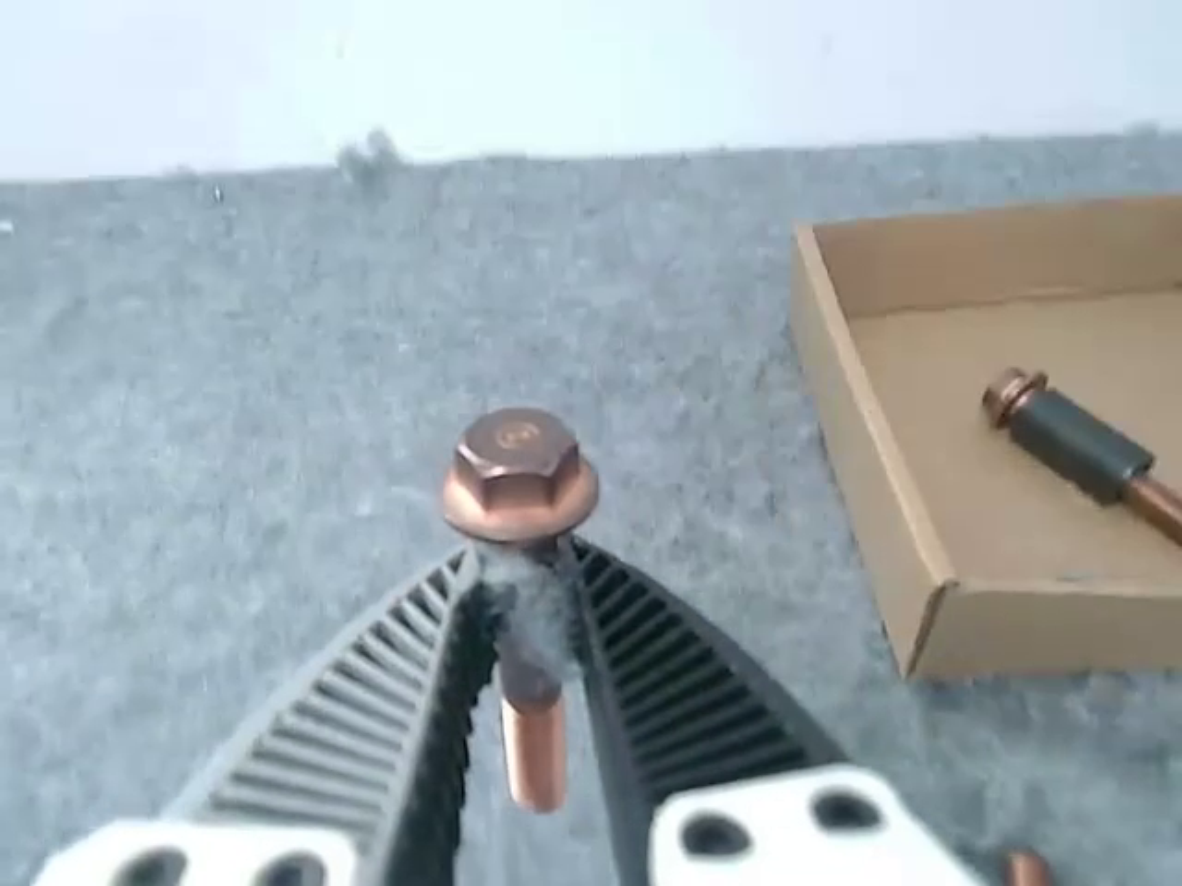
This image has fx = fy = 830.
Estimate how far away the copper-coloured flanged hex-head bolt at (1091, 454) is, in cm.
23.2
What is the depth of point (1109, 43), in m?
0.371
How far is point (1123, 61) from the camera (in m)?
0.374
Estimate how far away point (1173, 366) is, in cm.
27.6
